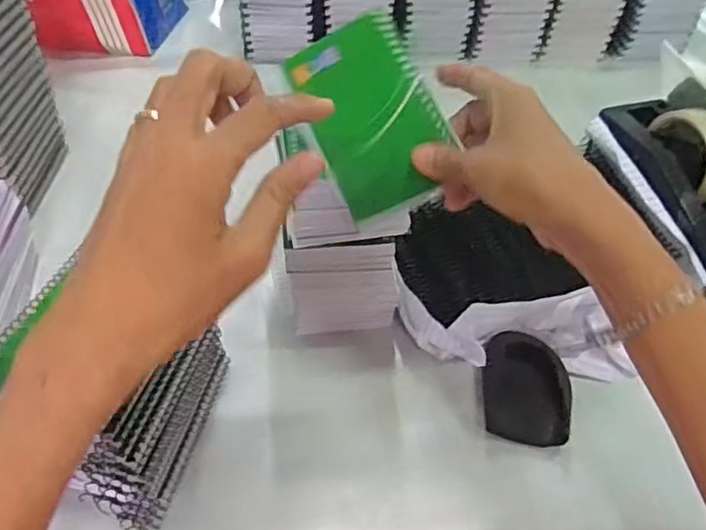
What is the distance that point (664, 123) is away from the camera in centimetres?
59.4

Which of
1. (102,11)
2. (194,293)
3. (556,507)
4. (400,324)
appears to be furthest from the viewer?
(102,11)

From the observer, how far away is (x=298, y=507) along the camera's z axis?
421 millimetres

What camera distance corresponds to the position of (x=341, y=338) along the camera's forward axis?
0.529 m

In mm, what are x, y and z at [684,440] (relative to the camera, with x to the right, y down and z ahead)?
(164, 88, 309)

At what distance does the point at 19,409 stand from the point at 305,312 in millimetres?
313

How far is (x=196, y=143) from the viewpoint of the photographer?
252 mm

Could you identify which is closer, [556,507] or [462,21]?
[556,507]

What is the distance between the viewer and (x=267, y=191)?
275mm

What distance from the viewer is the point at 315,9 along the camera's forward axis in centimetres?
78.4

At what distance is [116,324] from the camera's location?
9.41 inches

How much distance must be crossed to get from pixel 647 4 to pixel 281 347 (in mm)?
659

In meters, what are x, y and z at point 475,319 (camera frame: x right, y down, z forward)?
(0.092, 0.042, 0.470)

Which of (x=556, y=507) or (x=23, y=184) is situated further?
(x=23, y=184)

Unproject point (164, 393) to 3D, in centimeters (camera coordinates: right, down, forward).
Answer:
(-12.1, 8.3, 39.5)

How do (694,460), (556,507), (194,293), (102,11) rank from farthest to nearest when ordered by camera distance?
1. (102,11)
2. (556,507)
3. (694,460)
4. (194,293)

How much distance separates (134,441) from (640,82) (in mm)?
684

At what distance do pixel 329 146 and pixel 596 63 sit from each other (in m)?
0.602

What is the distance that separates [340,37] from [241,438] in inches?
11.32

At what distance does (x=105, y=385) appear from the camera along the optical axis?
0.773ft

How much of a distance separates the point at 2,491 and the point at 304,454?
25.4cm

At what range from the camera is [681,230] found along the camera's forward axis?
54.2 cm
